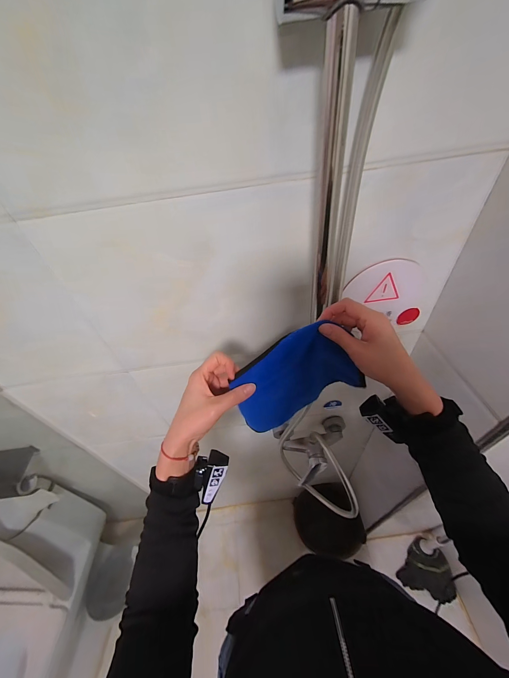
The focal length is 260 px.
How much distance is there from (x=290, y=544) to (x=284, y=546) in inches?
0.90

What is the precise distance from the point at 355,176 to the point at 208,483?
426 mm

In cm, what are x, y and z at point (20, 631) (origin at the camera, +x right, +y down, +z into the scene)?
(-74.4, 93.0, 81.3)

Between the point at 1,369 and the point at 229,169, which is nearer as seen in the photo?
the point at 229,169

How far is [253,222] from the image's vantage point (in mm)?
342

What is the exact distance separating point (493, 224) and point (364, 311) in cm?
21.5

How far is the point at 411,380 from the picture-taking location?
0.29 m

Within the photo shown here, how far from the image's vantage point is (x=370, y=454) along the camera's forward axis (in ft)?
2.73

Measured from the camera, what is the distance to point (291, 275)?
15.54 inches

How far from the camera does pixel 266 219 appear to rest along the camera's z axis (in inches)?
13.39

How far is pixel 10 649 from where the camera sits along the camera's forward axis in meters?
0.78

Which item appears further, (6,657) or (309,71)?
(6,657)

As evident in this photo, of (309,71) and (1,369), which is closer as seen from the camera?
(309,71)

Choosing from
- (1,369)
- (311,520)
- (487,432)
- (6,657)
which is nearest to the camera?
(487,432)

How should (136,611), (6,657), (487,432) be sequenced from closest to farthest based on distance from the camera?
(136,611)
(487,432)
(6,657)

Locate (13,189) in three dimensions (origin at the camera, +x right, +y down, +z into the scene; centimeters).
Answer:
(-27.5, -17.1, 29.2)

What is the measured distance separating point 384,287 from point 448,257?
0.324ft

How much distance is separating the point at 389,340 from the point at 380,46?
26.8cm

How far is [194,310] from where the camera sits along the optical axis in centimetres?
41.8

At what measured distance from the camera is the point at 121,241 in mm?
350

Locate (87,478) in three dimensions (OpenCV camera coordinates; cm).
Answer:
(-58.4, 48.9, 89.5)

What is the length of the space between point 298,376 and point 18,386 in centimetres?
55.1

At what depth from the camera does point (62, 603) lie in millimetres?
740
